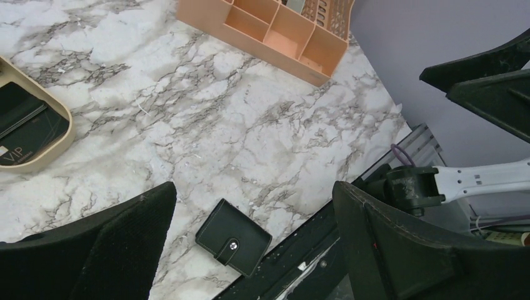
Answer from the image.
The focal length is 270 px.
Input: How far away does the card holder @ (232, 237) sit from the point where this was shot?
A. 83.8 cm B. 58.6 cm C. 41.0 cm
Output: C
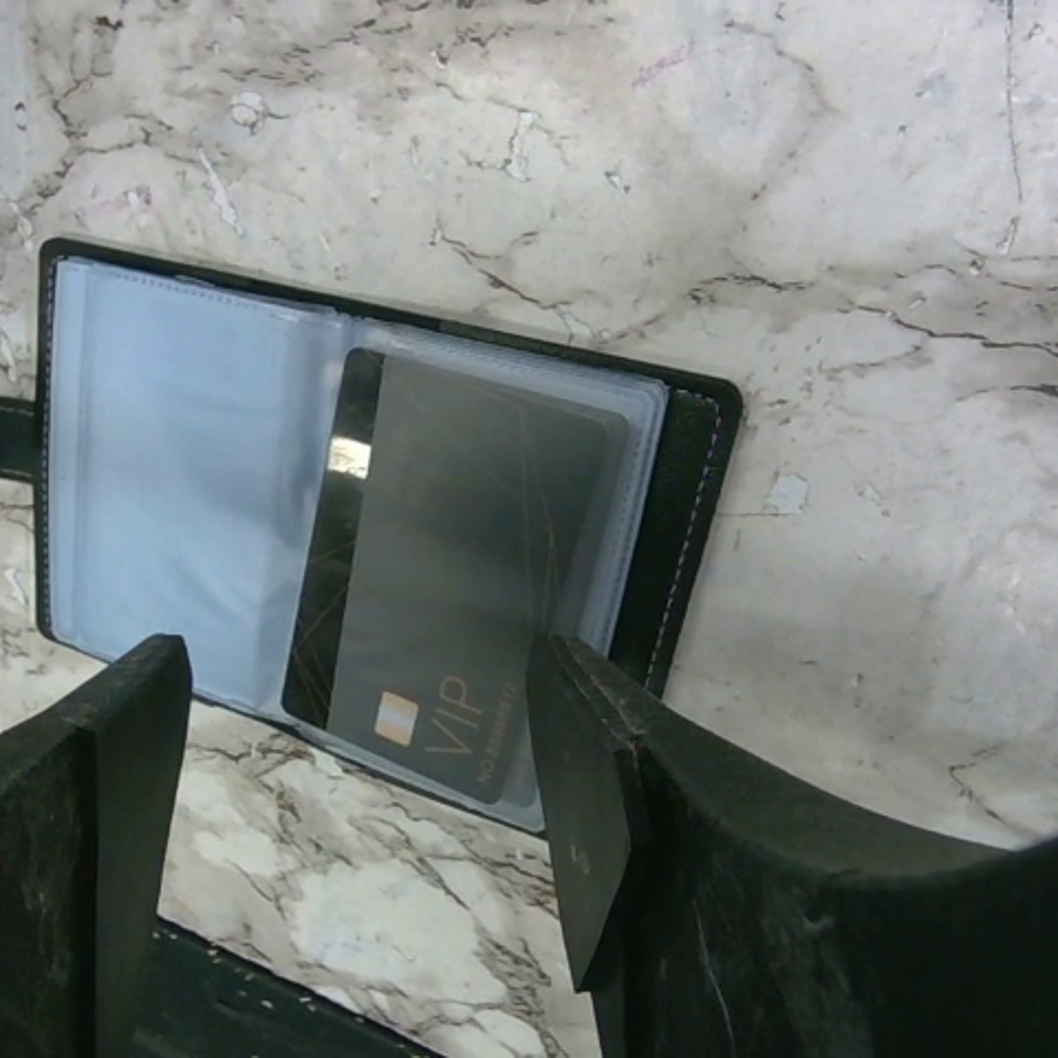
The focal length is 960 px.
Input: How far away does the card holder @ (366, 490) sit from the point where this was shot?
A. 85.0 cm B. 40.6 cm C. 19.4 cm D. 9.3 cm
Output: C
